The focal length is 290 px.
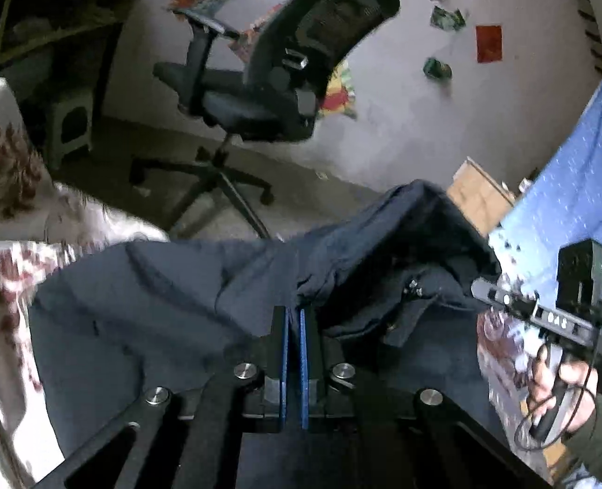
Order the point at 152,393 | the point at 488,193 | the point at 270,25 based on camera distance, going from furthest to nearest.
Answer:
the point at 488,193 → the point at 270,25 → the point at 152,393

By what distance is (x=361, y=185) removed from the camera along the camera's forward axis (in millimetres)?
2119

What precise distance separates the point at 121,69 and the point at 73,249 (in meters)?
1.39

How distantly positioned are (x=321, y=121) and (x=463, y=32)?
126.3cm

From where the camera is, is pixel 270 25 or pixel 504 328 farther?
pixel 504 328

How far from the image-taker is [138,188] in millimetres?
987

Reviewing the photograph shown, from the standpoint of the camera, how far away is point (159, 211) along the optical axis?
3.173 ft

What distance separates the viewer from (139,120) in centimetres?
129.8

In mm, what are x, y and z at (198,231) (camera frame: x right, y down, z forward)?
(-382, -49, 1021)

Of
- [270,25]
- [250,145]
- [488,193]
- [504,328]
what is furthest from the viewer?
[250,145]

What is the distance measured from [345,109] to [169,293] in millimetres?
1727

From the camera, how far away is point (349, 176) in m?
2.03

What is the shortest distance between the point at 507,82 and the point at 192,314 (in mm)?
2748

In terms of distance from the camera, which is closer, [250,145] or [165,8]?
[165,8]

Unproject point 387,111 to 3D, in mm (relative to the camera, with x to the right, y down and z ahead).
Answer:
(585, -885, 1701)

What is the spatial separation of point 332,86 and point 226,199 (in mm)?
937

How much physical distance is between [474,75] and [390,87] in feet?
2.59

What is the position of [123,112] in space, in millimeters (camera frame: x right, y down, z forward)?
(-967, -723, 1227)

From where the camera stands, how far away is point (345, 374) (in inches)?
3.23

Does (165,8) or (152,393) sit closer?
(152,393)

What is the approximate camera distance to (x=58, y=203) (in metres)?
0.30

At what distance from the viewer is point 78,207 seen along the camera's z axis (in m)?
0.33

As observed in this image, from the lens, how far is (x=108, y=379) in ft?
0.50
